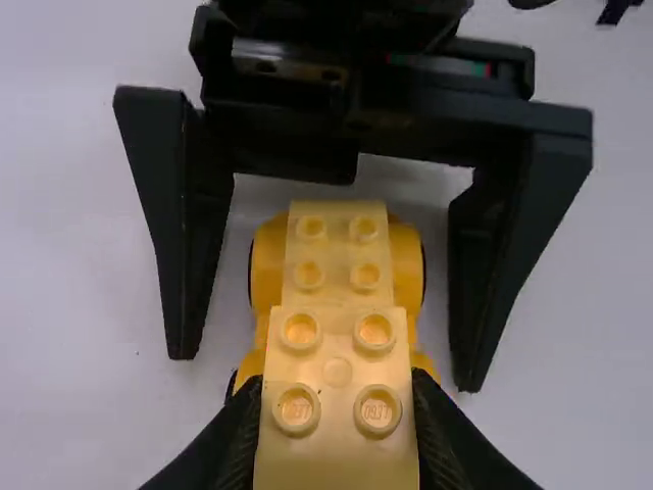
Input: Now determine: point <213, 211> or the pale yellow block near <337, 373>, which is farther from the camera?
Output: point <213, 211>
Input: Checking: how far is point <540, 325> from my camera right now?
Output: about 6.0 in
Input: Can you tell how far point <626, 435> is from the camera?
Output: about 5.2 in
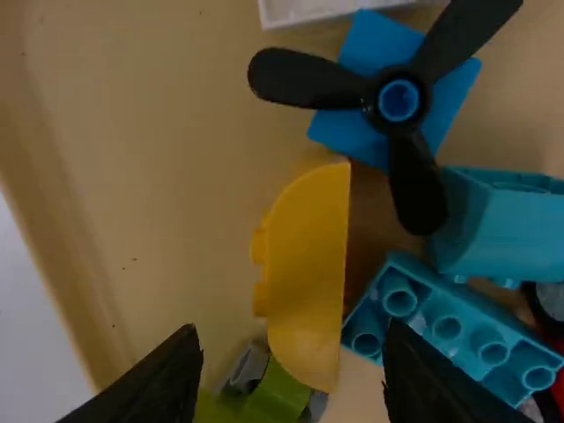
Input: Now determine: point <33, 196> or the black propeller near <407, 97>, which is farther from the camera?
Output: point <33, 196>
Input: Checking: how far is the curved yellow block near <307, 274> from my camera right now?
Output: about 3.4 in
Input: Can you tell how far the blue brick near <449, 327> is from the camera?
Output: about 4.0 in
